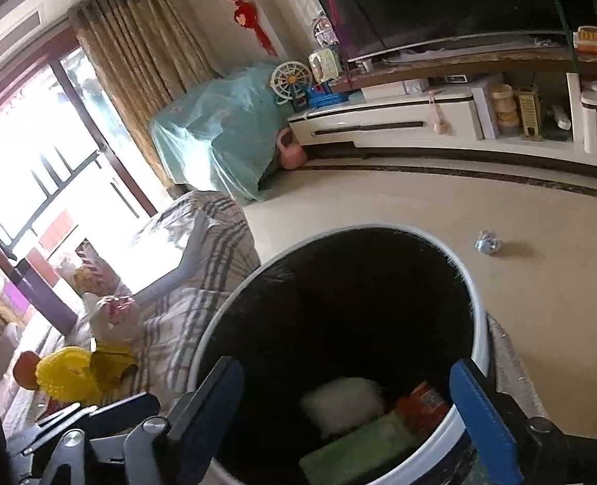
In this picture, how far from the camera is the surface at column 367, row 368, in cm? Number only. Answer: 27
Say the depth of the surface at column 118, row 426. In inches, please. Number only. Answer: 6
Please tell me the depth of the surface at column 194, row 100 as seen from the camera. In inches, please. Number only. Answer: 83
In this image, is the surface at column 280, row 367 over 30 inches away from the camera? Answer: No
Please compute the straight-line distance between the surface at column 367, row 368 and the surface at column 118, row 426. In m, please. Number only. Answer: 0.22
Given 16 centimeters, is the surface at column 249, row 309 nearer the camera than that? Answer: No
